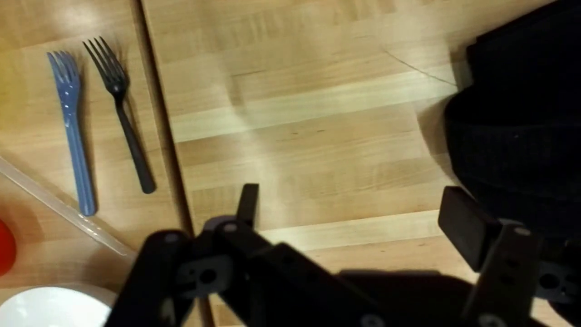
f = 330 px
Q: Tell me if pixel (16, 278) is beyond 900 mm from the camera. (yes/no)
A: no
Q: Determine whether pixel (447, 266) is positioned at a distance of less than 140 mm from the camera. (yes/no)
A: no
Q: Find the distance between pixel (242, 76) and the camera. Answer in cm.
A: 31.7 cm
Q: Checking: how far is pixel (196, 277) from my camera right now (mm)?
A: 105 mm
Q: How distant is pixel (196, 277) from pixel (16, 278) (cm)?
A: 42.3 cm
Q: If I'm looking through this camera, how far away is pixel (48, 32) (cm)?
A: 33.4 cm
